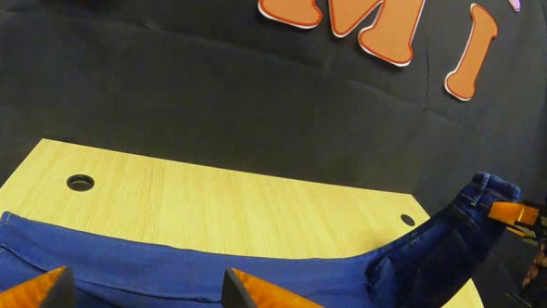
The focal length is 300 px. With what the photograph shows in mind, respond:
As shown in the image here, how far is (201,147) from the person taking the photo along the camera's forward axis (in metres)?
0.66

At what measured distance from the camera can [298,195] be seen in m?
0.75

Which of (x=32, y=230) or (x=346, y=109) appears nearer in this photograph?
(x=32, y=230)

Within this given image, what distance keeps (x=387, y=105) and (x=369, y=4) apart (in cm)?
27.3

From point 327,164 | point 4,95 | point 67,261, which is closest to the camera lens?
point 67,261

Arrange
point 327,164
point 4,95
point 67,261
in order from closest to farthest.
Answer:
point 67,261, point 4,95, point 327,164

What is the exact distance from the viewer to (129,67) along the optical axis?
0.49 m

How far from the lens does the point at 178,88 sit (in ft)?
1.79

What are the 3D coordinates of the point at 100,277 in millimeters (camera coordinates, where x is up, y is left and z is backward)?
(-197, 216, -319)

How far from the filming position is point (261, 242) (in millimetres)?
542

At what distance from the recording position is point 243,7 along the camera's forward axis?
45.6cm

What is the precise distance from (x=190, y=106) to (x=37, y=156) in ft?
1.23

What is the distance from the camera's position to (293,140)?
699mm

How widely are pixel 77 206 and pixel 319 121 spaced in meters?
0.54

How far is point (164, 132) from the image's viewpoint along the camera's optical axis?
0.62 m

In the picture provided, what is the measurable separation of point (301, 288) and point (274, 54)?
18.42 inches

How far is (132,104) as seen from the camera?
549mm

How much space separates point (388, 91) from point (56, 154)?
2.597 ft

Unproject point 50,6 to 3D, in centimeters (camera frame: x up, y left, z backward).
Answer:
(31.9, 36.8, -36.1)

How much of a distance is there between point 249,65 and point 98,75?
299mm

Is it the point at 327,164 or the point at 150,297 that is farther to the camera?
the point at 327,164

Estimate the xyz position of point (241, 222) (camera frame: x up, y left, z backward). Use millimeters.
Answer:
(-152, 58, -575)

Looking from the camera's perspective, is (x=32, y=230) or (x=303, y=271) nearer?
(x=32, y=230)
